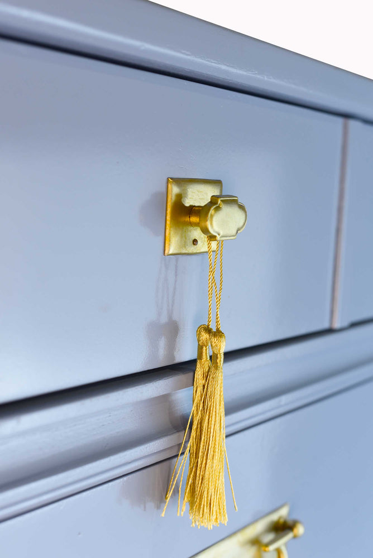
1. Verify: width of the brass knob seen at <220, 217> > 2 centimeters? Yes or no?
yes
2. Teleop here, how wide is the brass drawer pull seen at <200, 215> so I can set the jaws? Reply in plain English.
Approximately 4.4 centimeters.
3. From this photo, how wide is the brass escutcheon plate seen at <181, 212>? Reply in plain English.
About 4.3 centimeters across.
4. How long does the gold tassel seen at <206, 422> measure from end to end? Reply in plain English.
Looks like 16.0 centimeters.
